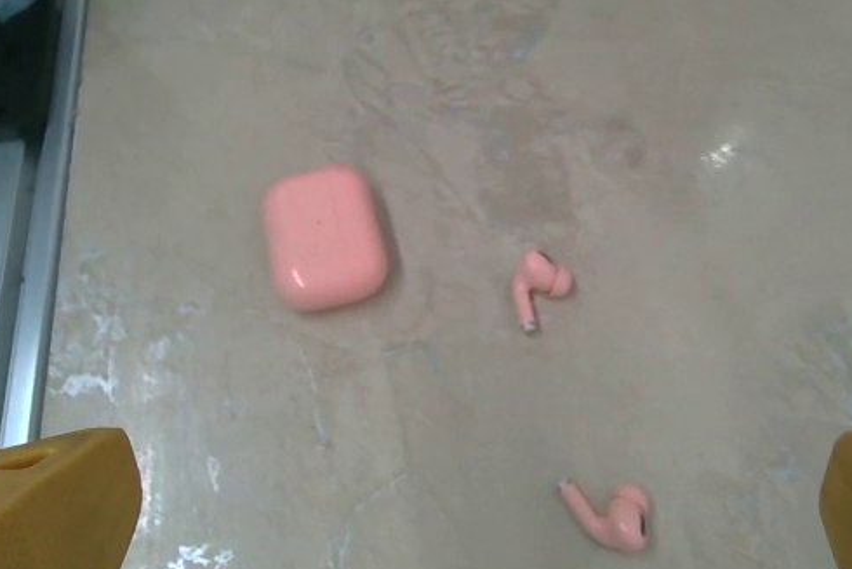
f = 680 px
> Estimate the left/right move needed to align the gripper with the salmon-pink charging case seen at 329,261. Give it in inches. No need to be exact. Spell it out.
Left two inches.
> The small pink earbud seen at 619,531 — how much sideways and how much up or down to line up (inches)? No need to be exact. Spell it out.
Right two inches / down five inches.
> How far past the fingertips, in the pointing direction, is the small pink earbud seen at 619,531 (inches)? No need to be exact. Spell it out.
Three inches.
